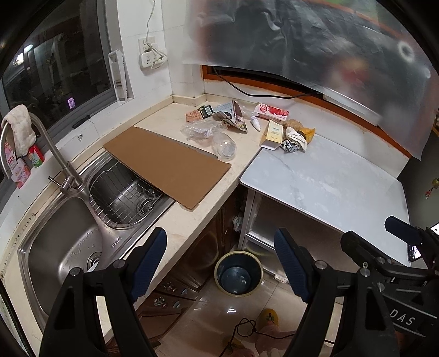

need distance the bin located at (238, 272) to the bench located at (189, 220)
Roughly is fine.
About 29 inches apart.
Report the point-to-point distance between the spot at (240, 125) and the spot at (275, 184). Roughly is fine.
approx 11 inches
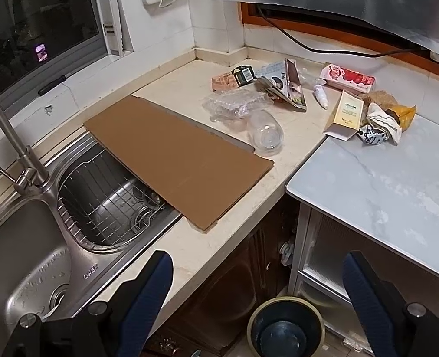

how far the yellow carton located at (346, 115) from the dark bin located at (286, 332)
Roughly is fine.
approx 32 inches
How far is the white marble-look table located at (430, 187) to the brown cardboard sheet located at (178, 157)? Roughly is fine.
18 inches or so.
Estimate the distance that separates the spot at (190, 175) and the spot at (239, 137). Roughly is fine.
My estimate is 5 inches.
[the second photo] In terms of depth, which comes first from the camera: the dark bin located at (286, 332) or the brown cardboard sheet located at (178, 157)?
the brown cardboard sheet
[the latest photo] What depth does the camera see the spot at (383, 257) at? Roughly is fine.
About 14 inches.
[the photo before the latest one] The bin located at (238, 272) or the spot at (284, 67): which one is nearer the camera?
The spot at (284, 67) is closer.
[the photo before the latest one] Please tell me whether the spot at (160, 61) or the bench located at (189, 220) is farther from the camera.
The spot at (160, 61), by depth.
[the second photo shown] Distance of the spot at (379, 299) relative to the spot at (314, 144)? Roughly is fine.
Approximately 17 inches.
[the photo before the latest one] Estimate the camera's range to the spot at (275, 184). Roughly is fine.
About 16 inches.
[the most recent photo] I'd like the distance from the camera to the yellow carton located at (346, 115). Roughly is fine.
Looks like 18 inches.
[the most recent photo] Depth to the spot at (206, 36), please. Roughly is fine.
Approximately 30 inches.
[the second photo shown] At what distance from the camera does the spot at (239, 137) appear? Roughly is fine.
Roughly 20 inches from the viewpoint.
